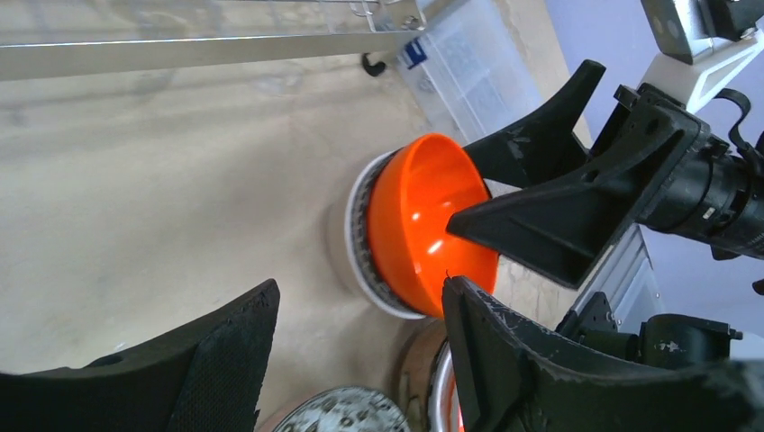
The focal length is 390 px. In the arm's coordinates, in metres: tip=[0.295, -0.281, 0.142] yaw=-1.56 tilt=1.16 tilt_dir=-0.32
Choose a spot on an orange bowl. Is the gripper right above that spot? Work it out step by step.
Orange bowl: pixel (428, 186)
Going straight down, the gripper lands at: (251, 292)
Offset right in the image ≈ 0.090 m
Offset up in the image ≈ 0.071 m
Image right, in the arm's axes = (cos(yaw), sin(yaw)) = (cos(-1.56), sin(-1.56)) = (0.011, -1.000)
Image up, in the arm's axes = (-sin(yaw), cos(yaw)) = (1.000, 0.011)
Move = offset right × image right + offset up × image up = 0.090 × (0.011, -1.000) + 0.071 × (1.000, 0.011) = (0.072, -0.089) m
Goal = tip + move = (0.295, -0.281) + (0.072, -0.089) = (0.367, -0.370) m
Distance to move = √(0.072² + (-0.089)²) = 0.114 m
Lined up (within 0.02 m)? 0.114 ≥ 0.02, so no
